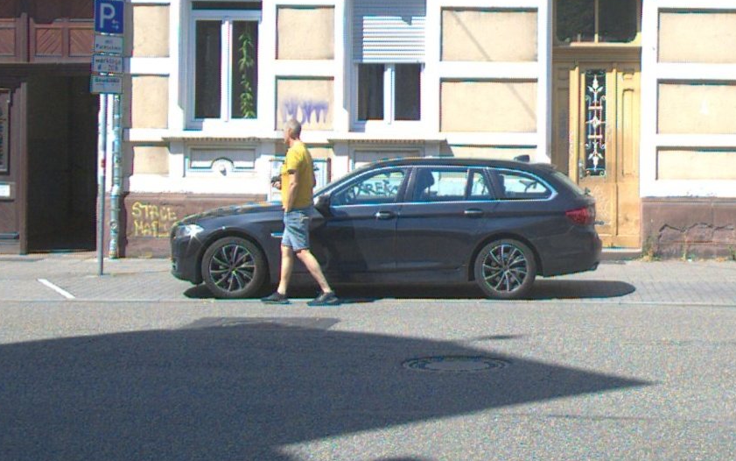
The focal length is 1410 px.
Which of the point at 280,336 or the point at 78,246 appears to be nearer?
the point at 280,336

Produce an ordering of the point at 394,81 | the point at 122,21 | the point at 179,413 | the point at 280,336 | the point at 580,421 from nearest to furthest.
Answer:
the point at 580,421
the point at 179,413
the point at 280,336
the point at 122,21
the point at 394,81

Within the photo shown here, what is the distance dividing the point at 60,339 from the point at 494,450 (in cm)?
562

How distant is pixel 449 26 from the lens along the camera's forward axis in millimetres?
20135

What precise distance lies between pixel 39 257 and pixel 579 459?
15281 millimetres

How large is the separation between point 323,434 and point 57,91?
19.3 meters

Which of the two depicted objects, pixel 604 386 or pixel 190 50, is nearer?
pixel 604 386

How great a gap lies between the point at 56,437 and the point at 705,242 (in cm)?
1334

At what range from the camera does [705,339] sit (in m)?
11.1

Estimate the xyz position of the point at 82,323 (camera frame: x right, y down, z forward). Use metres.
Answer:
(-2.57, 0.79, 13.30)

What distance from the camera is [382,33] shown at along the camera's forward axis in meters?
20.5

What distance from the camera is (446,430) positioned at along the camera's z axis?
7752mm

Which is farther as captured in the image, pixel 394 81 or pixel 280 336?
pixel 394 81

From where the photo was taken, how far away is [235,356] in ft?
35.6

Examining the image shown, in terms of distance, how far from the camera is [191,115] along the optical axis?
20805 millimetres

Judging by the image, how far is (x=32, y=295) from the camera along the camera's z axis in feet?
53.7

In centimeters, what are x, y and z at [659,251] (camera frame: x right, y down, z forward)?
(412, 30, 1977)

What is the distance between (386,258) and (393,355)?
4886 mm

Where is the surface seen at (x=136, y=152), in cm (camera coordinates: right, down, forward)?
(-330, -107, 2077)

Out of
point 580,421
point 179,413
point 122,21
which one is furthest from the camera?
point 122,21

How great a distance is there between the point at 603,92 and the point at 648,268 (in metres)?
3.05

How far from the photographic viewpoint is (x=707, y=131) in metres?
19.8

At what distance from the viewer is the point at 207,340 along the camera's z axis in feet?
38.1
